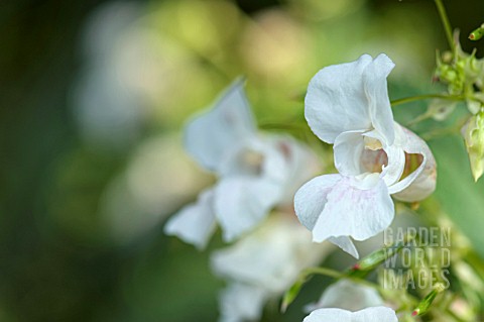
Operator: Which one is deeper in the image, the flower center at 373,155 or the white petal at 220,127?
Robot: The white petal.
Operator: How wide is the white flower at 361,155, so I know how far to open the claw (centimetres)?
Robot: 2.3cm.
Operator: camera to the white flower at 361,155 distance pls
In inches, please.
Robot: 9.5in.
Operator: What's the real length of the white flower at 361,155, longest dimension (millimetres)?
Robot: 34mm.
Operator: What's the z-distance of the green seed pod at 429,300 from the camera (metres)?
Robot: 0.226m.
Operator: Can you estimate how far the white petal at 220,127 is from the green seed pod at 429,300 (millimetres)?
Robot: 88mm.
